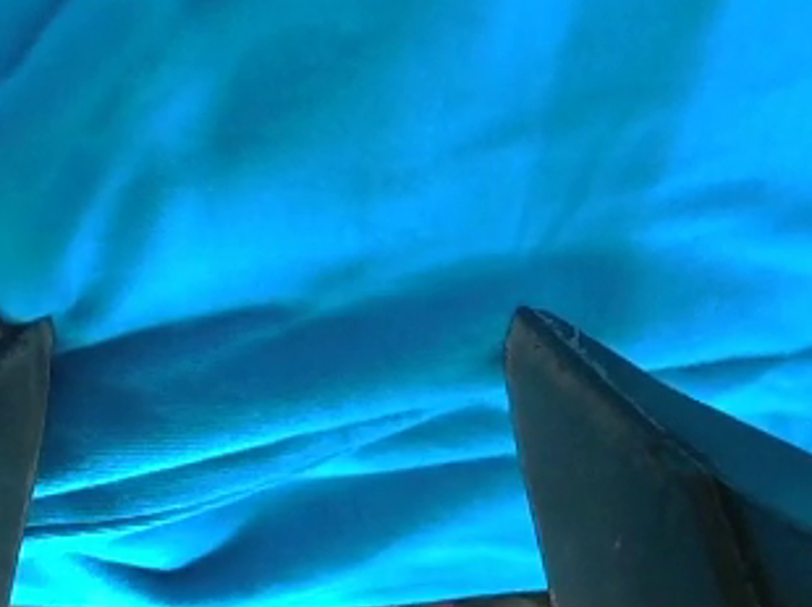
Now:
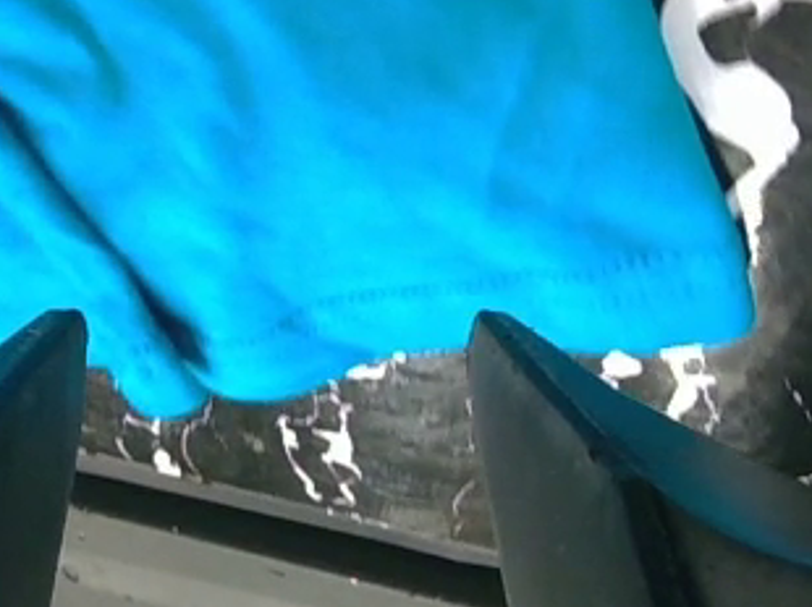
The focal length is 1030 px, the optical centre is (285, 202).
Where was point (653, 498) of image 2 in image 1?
on the gripper
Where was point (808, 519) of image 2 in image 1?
on the gripper
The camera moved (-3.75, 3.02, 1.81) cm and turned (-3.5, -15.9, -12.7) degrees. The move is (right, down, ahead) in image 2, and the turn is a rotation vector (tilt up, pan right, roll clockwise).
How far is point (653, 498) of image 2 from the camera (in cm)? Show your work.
Same point in image 1: it moves with the camera, so can't triangulate
Estimated depth: about 8.1 cm
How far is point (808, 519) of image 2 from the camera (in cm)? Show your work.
Same point in image 1: it moves with the camera, so can't triangulate
Estimated depth: about 7.5 cm
